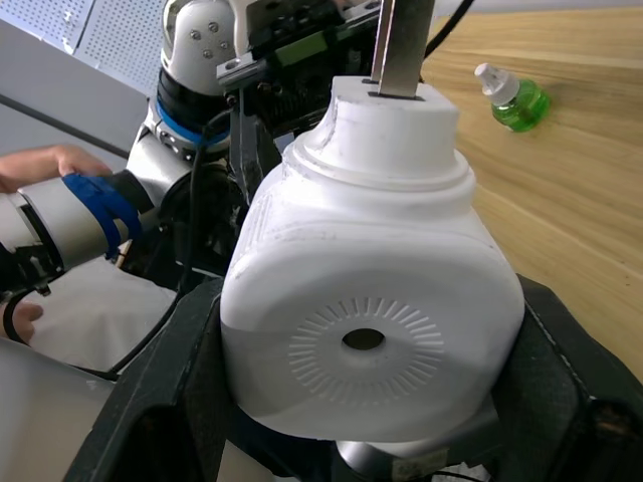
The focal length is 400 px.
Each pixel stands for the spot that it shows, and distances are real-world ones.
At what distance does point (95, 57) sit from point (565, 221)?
145.6 cm

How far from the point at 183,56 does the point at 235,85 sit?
0.091 meters

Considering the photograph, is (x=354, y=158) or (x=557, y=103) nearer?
(x=354, y=158)

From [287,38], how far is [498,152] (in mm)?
324

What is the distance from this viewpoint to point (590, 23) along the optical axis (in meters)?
0.374

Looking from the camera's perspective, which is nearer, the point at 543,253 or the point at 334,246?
the point at 334,246

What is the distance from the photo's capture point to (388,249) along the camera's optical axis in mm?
63

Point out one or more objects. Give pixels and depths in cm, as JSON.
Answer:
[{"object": "spare green bottle", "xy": [511, 100], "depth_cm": 36.2}]

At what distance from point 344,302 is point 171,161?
252 millimetres

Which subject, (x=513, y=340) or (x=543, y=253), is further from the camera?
(x=543, y=253)

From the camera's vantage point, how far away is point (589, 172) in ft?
1.045

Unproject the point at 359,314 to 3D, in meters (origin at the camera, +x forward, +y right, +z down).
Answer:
(0.071, 0.007, 0.013)

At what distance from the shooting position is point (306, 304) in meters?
0.069

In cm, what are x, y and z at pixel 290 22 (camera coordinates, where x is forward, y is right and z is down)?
(14.9, -1.2, -8.4)

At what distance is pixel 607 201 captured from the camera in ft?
0.978

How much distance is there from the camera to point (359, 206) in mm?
65

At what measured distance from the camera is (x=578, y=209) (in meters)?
0.315

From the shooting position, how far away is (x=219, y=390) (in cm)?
7.7
